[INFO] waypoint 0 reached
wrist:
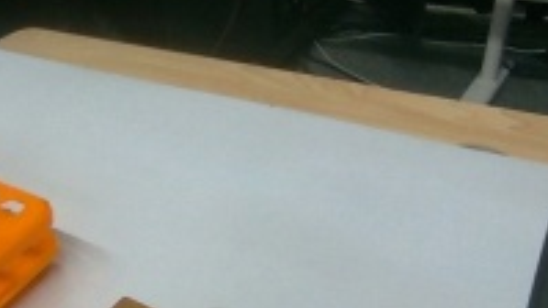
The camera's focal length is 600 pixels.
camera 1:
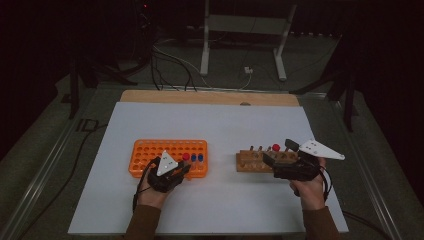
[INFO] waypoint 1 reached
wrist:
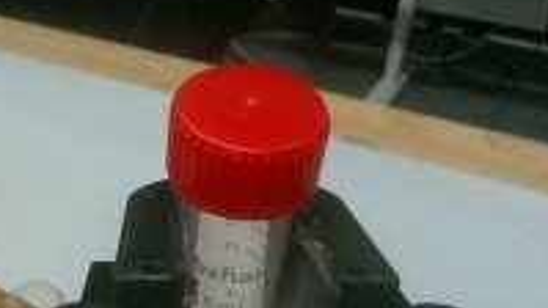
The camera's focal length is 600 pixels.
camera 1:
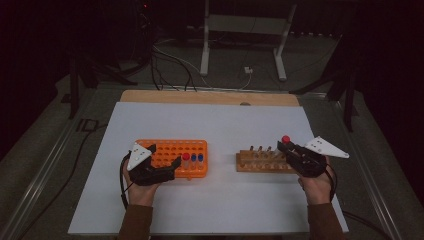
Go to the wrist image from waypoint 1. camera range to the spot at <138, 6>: 1.60 m.
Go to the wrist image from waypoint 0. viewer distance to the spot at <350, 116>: 0.51 m.
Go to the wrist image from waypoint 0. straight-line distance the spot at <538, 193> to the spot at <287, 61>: 1.54 m.
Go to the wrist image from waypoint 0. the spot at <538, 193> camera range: 0.39 m.
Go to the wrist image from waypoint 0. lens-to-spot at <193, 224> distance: 0.37 m.
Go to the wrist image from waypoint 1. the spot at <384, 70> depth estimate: 1.94 m.
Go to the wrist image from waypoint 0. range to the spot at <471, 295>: 0.32 m.
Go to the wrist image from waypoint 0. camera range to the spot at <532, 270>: 0.33 m.
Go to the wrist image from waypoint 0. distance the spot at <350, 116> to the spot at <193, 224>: 0.19 m.
